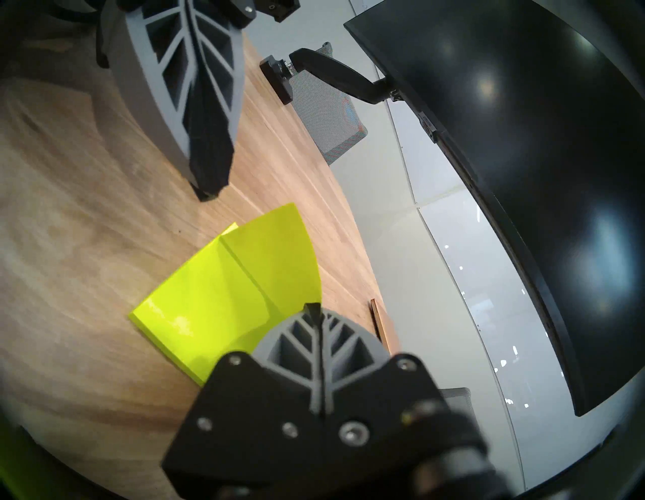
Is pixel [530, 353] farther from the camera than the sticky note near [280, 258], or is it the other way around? Pixel [530, 353].
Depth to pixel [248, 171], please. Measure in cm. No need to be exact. Its depth is about 23 cm.
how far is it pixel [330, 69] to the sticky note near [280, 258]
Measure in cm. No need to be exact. Around 54 cm, point to point.
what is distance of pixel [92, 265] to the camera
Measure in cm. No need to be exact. I'd say 8 cm.
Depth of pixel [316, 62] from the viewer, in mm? Maybe 500 mm.
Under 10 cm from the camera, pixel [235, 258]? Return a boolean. False
